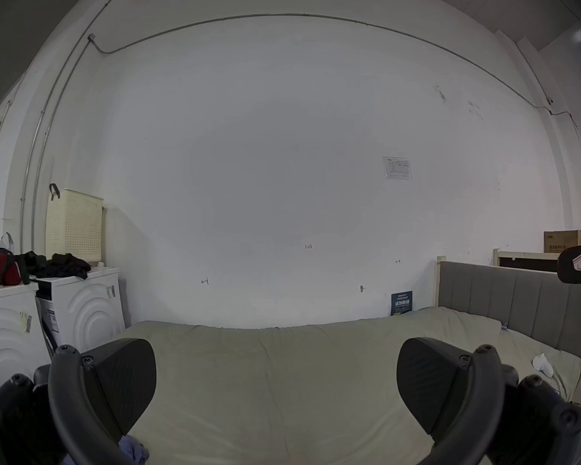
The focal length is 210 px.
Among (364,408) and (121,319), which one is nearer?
(364,408)

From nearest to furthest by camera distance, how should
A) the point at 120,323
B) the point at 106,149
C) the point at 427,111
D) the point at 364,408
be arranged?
the point at 364,408
the point at 120,323
the point at 106,149
the point at 427,111

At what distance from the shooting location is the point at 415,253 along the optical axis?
4.445ft

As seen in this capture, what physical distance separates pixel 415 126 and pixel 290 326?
176.1cm

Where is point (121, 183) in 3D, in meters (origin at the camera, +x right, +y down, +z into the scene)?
(-1.245, -0.371, 1.240)

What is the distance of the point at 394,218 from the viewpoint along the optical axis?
4.457 ft

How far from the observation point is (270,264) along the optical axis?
1.285 metres

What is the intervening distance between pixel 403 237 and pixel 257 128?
1242 millimetres

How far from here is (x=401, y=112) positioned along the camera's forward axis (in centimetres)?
141.5

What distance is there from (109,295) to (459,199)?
8.580ft

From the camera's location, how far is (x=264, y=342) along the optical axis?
3.214ft

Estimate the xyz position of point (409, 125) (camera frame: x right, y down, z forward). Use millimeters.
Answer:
(958, -853, 1410)

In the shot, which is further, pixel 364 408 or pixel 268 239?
pixel 268 239

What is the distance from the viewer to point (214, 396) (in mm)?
526

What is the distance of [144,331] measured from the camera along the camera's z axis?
37.54 inches

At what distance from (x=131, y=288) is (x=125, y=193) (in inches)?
27.36

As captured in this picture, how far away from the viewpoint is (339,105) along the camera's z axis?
1.381 meters

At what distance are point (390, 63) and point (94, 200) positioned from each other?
2.693 metres

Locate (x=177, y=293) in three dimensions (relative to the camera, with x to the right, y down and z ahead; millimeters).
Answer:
(-735, 400, 1235)

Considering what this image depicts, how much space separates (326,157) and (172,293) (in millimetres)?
1357

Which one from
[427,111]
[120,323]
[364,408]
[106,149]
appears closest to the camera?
[364,408]

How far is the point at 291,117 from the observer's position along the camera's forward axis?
1.346 m
